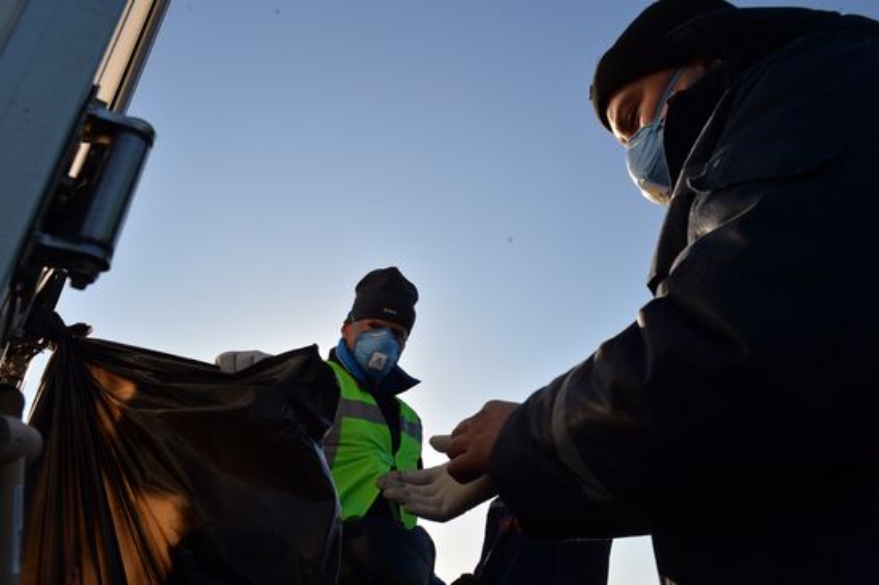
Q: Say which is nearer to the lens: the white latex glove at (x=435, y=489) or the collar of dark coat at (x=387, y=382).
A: The white latex glove
